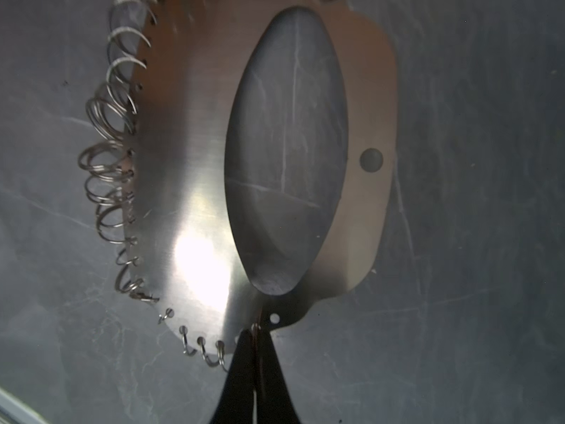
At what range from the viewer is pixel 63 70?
0.10 m

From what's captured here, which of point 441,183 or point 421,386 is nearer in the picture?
point 441,183

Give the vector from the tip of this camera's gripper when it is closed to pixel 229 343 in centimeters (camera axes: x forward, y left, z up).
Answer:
(3.1, 1.9, -1.7)

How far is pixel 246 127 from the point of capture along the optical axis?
11.7cm

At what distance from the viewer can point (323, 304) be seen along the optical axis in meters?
0.14

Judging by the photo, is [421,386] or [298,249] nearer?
[298,249]

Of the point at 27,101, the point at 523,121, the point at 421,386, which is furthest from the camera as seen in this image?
the point at 421,386

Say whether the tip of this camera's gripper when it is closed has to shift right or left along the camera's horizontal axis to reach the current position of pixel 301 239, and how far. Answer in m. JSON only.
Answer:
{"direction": "right", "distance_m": 0.020}

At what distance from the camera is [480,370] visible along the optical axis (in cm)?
15.6

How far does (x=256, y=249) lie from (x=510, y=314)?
0.485 feet

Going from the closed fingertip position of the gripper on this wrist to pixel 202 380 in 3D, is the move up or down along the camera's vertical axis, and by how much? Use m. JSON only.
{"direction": "down", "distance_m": 0.046}

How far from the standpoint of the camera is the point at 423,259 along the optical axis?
0.458 feet

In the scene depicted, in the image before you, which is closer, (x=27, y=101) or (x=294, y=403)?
(x=27, y=101)

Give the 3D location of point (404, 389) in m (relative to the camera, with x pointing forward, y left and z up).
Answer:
(0.154, -0.072, -0.099)

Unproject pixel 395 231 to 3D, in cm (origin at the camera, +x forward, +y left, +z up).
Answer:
(13.5, -5.9, -0.9)

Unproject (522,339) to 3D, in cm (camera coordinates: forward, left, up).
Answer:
(15.5, -13.6, -6.8)

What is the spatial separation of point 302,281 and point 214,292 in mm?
47

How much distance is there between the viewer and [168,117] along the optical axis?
0.11 m

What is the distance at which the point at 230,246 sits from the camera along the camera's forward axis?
0.395ft

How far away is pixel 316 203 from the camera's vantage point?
128 millimetres

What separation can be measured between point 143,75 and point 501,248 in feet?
0.66

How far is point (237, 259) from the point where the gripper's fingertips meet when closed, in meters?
0.04

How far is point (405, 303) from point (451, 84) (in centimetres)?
10.8

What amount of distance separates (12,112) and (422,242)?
0.22 meters

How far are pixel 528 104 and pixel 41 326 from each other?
0.28 metres

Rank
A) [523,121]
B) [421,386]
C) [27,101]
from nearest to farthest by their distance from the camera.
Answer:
[27,101] < [523,121] < [421,386]

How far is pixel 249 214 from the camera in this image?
12.5 cm
